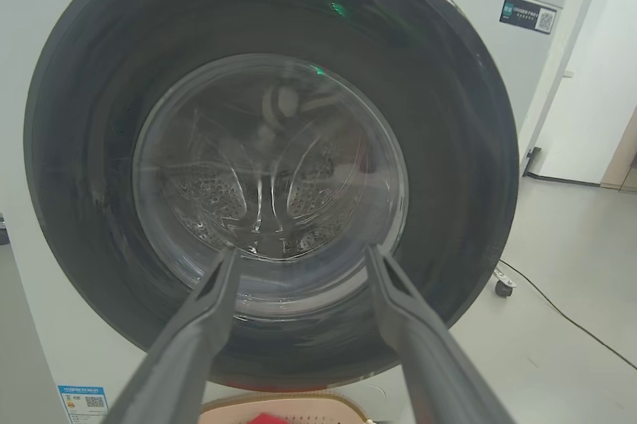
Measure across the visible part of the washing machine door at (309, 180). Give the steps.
Actual size ≈ 45.0 cm
Opposite edges: (28, 180), (518, 180)
Size in the image = 518 - 28 = 490 px
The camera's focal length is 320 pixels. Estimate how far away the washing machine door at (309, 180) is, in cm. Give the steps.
Depth = focal length × actual size / size in the image = 320 × 45.0 / 490 = 29.4 cm
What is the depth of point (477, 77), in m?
0.258
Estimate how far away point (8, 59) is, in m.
0.273
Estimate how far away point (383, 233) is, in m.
0.375
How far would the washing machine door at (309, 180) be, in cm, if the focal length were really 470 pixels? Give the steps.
Depth = focal length × actual size / size in the image = 470 × 45.0 / 490 = 43.2 cm
